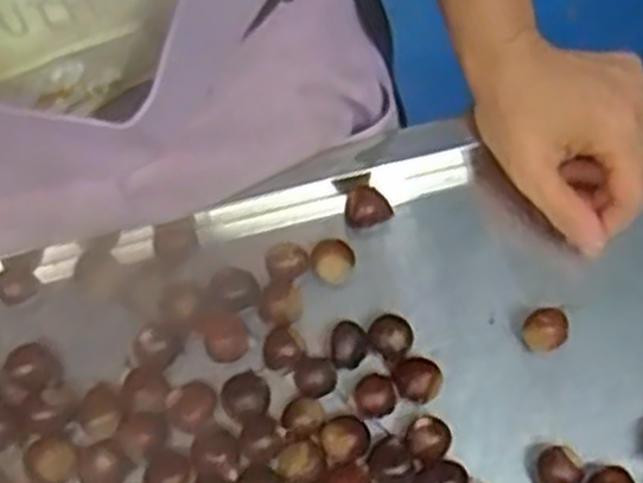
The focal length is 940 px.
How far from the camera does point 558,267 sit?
489mm

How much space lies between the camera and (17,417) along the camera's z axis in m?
0.444

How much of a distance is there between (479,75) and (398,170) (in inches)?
2.86

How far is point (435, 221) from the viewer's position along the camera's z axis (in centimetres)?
49.3

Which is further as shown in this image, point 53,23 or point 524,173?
point 524,173

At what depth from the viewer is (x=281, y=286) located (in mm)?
465

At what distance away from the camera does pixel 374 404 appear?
17.49 inches

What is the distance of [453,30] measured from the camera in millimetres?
472

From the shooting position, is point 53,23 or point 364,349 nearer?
point 53,23

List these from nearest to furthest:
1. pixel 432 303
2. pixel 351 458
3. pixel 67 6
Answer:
pixel 67 6 → pixel 351 458 → pixel 432 303

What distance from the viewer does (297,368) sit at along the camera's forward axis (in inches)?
17.68

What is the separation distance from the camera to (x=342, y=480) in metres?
0.427

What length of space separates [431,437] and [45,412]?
0.178 metres

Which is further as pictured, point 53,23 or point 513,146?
point 513,146

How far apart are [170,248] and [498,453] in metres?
0.195

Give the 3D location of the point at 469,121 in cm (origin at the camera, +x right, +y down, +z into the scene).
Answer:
(7.8, -6.4, 49.8)

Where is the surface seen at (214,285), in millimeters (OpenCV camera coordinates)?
(-54, 22, 479)

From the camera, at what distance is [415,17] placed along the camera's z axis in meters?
0.501

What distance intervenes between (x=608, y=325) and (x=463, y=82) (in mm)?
148

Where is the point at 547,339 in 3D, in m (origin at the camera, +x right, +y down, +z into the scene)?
(0.110, 0.048, 0.451)

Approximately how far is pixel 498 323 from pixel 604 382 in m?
0.061

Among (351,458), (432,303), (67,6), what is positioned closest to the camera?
(67,6)

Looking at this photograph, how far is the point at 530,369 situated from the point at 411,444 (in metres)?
0.077
